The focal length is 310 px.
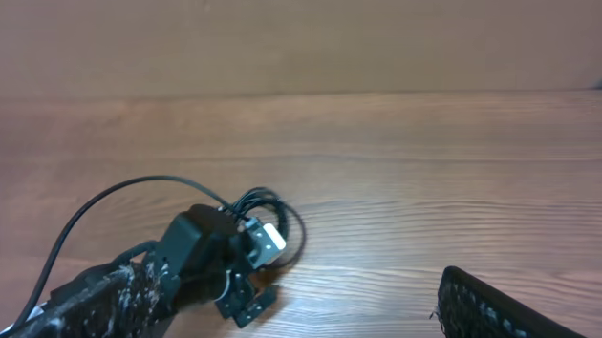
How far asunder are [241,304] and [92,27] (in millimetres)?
562

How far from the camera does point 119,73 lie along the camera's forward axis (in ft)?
2.204

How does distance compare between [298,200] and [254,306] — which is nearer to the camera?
[254,306]

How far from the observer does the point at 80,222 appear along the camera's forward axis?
23.81 inches

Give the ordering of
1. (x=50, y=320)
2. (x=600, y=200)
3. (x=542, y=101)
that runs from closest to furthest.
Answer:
(x=50, y=320) → (x=600, y=200) → (x=542, y=101)

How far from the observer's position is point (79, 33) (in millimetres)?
581

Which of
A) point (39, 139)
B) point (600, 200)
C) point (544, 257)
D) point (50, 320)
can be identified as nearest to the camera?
point (50, 320)

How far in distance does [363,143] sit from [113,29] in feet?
1.726

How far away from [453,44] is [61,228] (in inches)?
32.72

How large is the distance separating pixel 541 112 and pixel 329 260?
0.535 meters

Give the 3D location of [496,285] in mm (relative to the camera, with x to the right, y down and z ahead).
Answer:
(315, 189, 497)

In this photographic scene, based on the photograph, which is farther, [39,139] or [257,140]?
[39,139]

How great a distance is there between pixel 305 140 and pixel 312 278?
275mm

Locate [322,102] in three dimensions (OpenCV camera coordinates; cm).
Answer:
(4.8, -14.8, 69.1)

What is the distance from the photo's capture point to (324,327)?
49.0 cm

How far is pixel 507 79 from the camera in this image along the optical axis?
25.25 inches

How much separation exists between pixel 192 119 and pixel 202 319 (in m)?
0.415

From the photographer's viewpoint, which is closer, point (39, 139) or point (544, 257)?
point (544, 257)

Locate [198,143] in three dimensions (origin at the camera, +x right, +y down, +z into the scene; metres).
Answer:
(-0.222, -0.055, 0.668)

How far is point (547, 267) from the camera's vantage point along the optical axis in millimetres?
503

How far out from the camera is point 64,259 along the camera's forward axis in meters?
0.574

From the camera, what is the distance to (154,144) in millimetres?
676

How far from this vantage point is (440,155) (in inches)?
24.01
